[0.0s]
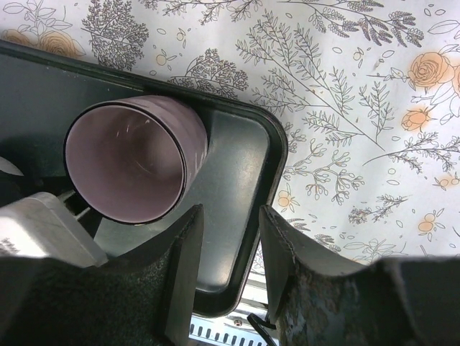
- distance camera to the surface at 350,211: 27.4 cm
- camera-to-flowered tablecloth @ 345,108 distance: 24.0 cm
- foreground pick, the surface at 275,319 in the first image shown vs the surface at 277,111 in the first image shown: the surface at 275,319 in the first image shown
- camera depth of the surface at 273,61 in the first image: 23.4 cm
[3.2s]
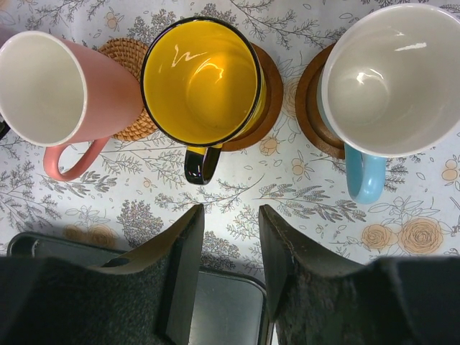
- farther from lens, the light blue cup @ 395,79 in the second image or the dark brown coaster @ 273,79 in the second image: the dark brown coaster
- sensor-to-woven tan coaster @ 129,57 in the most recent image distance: 29.3 cm
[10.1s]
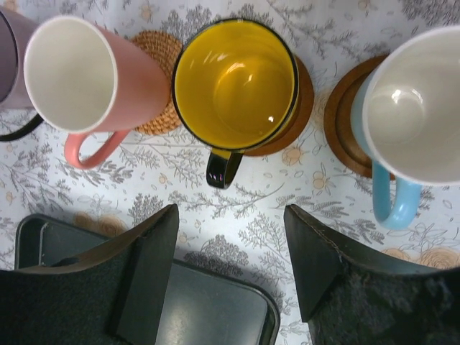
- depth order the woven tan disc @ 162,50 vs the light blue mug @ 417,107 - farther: the woven tan disc
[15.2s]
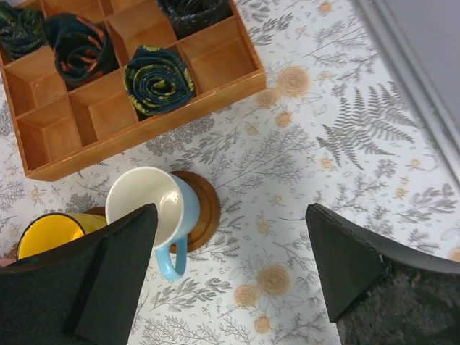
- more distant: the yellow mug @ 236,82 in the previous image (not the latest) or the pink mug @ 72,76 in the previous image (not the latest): the yellow mug
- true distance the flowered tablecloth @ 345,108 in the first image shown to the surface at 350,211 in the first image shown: 10.0 cm
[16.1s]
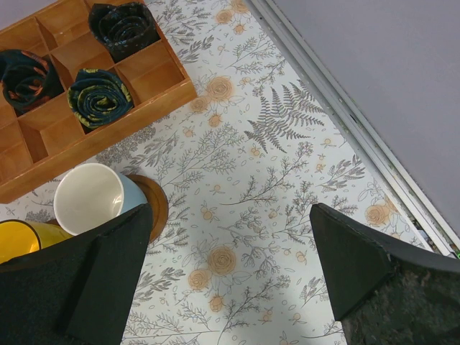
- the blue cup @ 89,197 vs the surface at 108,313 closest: the surface at 108,313
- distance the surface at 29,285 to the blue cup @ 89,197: 32.8 cm
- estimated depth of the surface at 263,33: 47.1 cm
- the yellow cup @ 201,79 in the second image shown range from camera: 27.5 cm
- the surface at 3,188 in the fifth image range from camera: 39.8 cm
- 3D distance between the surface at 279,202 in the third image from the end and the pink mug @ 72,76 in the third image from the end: 22.2 cm
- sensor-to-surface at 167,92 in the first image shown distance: 24.2 cm
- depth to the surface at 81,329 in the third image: 6.2 cm
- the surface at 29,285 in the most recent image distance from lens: 6.2 cm
